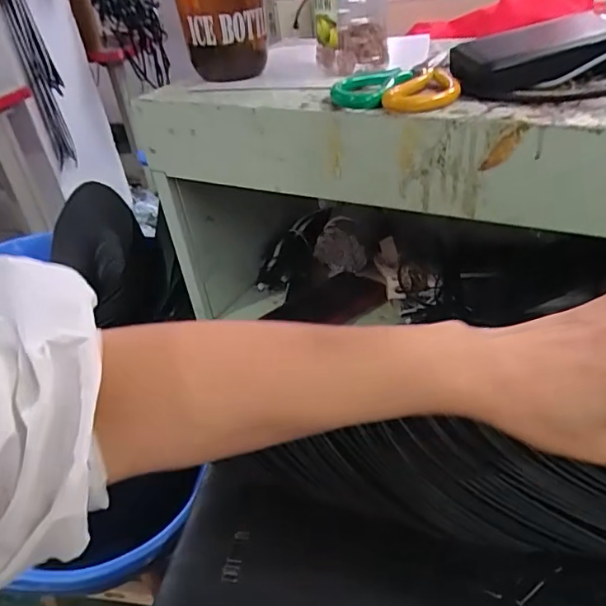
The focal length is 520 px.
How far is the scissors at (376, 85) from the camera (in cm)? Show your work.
Edge pixels: (332, 106), (453, 77)
Real size across the view ≈ 10.8 cm
Size in pixels = √((453 − 332)² + (106 − 77)²) = 124 px
Depth = focal length × real size ÷ size in pixels = 520 × 10.8 ÷ 124 = 45.3 cm
